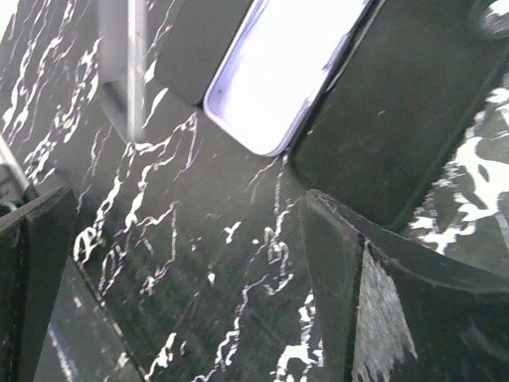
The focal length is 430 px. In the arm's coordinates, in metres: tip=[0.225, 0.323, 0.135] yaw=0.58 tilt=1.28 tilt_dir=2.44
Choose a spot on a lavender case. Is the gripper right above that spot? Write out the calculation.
Lavender case: at (303, 24)
Going straight down, the gripper lands at: (339, 225)
Gap right in the image ≈ -0.007 m
Gap up in the image ≈ 0.123 m
Image right, in the arm's axes = (cos(yaw), sin(yaw)) = (cos(0.58), sin(0.58)) = (0.836, 0.548)
Image up, in the arm's axes = (-sin(yaw), cos(yaw)) = (-0.548, 0.836)
Move = gap right × image right + gap up × image up = -0.007 × (0.836, 0.548) + 0.123 × (-0.548, 0.836) = (-0.073, 0.099) m
Goal = tip + move = (0.225, 0.323) + (-0.073, 0.099) = (0.152, 0.422) m
Length of the move = √((-0.073)² + 0.099²) = 0.123 m
Lined up (within 0.02 m)? 0.123 ≥ 0.02, so no
